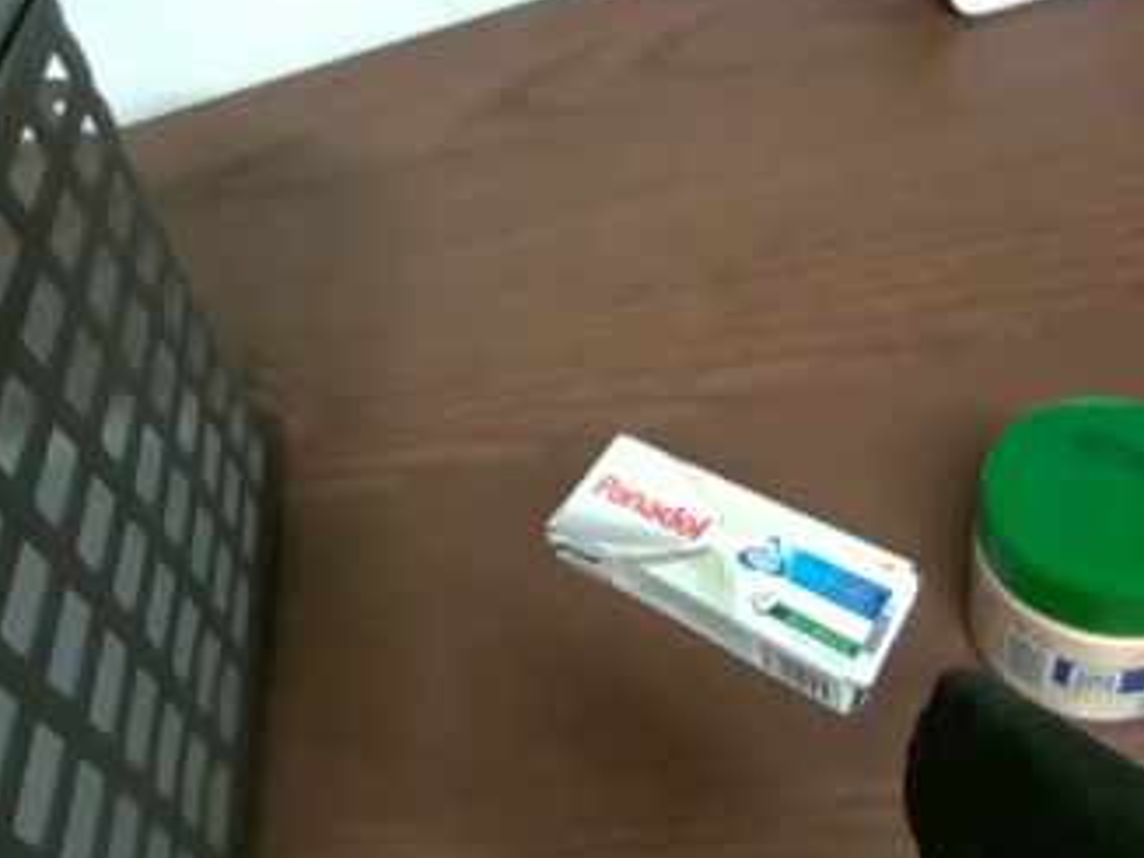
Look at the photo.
In a list sorted by decreasing x-coordinate, would an object exactly at the image centre come before or after the green-lidded jar?
After

If the green-lidded jar were slid straight up to the top edge of the photo, would it still be in the right half?
Yes

